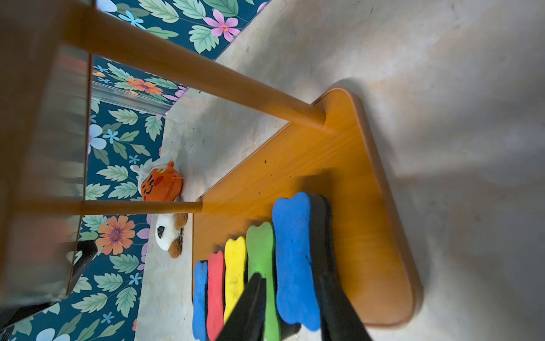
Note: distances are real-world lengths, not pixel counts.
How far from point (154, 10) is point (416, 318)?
0.478m

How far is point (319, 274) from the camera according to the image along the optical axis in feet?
0.385

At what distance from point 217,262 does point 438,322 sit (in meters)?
0.176

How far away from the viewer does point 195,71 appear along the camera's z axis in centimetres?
10.0

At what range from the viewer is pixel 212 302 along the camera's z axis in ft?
0.693

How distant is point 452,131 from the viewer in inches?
3.84

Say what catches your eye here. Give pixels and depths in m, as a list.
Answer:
- orange plush toy [160, 183]: 0.418 m

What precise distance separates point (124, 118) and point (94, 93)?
9.4 cm

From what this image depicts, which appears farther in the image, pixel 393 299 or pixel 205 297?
pixel 205 297

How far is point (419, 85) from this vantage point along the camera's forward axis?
4.38 inches

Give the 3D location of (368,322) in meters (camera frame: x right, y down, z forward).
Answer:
(0.053, 0.077, 0.114)

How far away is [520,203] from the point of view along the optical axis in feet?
0.257

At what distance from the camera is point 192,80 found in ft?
0.332

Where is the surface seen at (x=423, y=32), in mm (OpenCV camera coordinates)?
(86, -73, 112)

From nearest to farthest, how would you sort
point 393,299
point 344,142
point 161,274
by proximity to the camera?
point 393,299, point 344,142, point 161,274

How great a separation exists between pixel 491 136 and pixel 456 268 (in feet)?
0.188

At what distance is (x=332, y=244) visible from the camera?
0.129m

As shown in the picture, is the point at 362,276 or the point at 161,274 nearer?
the point at 362,276
